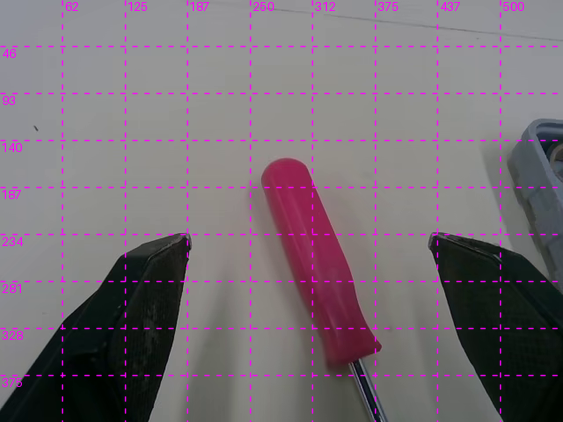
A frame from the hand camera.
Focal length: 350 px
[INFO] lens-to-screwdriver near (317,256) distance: 13.6 cm
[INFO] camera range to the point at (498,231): 16.4 cm
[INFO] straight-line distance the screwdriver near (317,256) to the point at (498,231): 9.5 cm
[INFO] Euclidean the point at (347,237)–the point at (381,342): 4.8 cm
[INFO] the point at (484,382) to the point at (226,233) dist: 11.1 cm
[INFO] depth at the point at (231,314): 14.0 cm
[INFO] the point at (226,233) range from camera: 15.8 cm
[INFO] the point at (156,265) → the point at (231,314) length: 7.3 cm
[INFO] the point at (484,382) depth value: 7.6 cm
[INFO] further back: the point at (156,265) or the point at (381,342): the point at (381,342)
